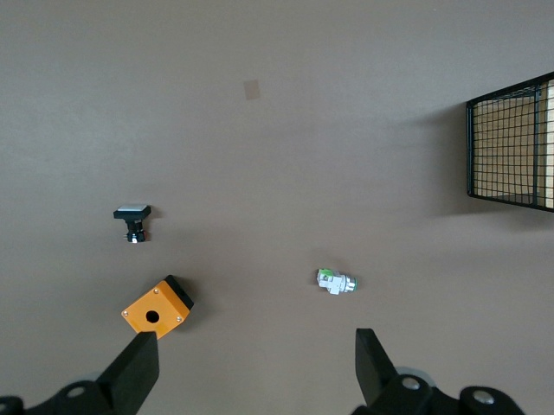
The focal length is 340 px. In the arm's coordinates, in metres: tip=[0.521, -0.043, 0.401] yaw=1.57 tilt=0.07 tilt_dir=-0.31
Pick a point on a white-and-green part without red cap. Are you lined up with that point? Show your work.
White-and-green part without red cap: at (338, 283)
Going straight down, the gripper lands at: (279, 209)
Gap right in the picture ≈ 0.097 m
Gap up in the picture ≈ -0.120 m
Picture right, in the arm's axes = (cos(yaw), sin(yaw)) = (cos(1.57), sin(1.57)) = (0.001, 1.000)
Picture up, in the arm's axes = (-sin(yaw), cos(yaw)) = (-1.000, 0.001)
Move = gap right × picture right + gap up × picture up = 0.097 × (0.001, 1.000) + (-0.120) × (-1.000, 0.001) = (0.120, 0.097) m
New position = tip + move = (0.521, -0.043) + (0.120, 0.097) = (0.641, 0.054) m
Length of the move = √(0.120² + 0.097²) = 0.154 m
Lined up (within 0.02 m)? 0.154 ≥ 0.02, so no
